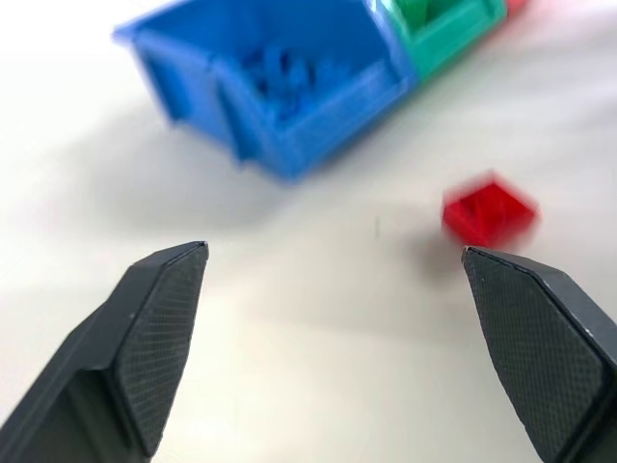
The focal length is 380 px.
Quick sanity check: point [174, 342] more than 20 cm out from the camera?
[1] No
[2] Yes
1
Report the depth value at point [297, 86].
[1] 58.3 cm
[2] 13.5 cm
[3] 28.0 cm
3
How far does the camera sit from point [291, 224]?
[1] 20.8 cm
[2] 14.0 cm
1
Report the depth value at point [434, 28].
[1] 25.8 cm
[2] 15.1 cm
1
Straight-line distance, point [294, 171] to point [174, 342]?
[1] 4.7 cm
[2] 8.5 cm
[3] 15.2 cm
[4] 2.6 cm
3
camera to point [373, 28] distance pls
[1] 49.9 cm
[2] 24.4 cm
2
